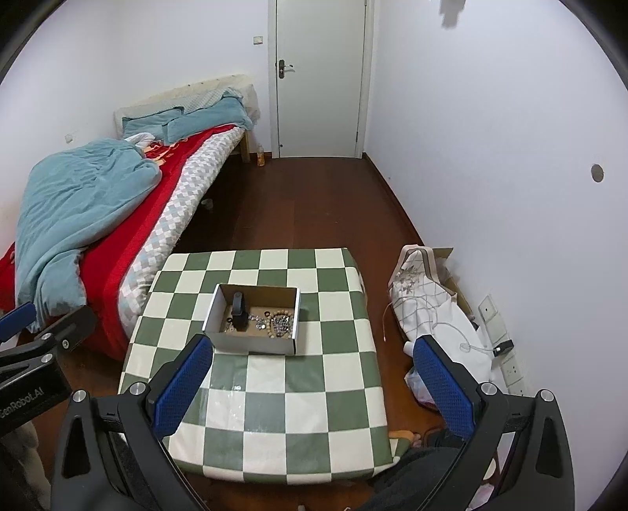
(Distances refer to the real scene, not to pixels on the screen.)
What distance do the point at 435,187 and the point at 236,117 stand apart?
1.597 m

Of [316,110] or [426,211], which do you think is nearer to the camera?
[426,211]

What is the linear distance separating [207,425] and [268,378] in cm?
15.8

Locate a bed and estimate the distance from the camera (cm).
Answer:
[118,212], 67.0 cm

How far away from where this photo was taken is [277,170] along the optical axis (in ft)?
6.932

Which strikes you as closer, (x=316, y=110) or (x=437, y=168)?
(x=437, y=168)

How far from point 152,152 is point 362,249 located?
5.548 feet

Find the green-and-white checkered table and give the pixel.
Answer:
(275, 409)

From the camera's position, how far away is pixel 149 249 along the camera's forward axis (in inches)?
26.02

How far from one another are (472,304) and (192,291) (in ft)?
3.326

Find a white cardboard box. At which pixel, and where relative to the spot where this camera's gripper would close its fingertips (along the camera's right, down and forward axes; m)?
[253, 344], offset (-0.114, 0.112, 0.312)

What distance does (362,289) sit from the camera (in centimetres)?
61.6

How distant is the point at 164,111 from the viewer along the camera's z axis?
5.396 feet

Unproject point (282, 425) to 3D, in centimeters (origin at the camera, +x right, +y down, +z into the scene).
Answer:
(-5.4, 28.3, 36.4)

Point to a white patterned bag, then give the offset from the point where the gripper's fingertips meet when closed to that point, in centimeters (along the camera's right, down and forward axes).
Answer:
[432,311], offset (44.9, 12.8, 69.3)

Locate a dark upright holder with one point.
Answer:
(238, 311)

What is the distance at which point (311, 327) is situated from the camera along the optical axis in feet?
1.684

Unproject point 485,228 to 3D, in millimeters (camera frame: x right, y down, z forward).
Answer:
(665, -150, 751)

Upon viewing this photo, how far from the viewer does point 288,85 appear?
5.742 ft

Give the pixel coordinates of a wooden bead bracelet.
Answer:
(283, 325)

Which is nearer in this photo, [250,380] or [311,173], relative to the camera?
[250,380]

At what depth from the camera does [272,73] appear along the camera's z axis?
1641mm

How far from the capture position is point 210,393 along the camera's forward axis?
0.396 meters
